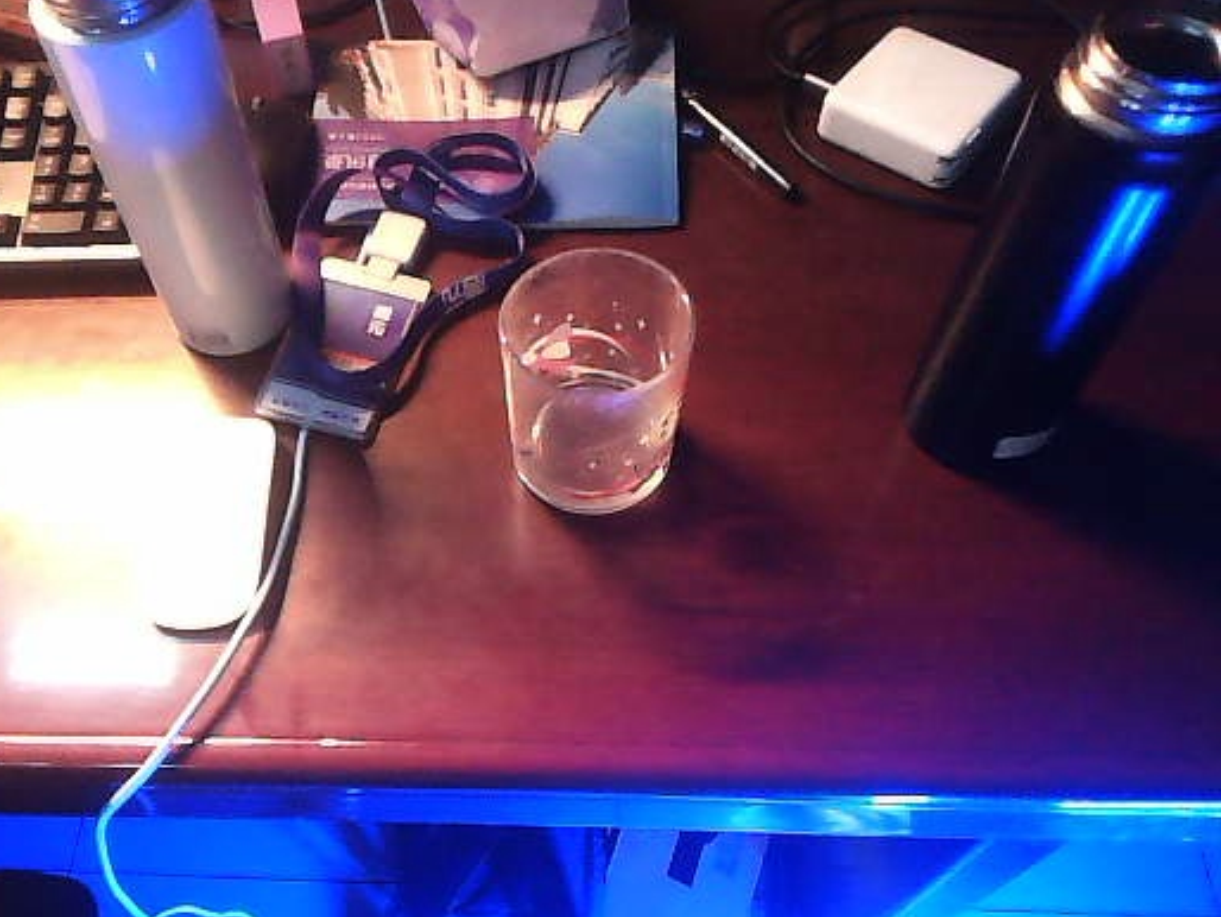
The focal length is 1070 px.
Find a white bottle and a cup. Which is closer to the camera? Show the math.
White bottle: pixel (131, 36), depth ≈ 40.9 cm
Cup: pixel (595, 326), depth ≈ 47.1 cm
Depths: 40.9 < 47.1
Closer to the camera: white bottle
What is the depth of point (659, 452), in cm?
47.3
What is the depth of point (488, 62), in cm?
62.7
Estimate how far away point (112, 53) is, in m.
0.411
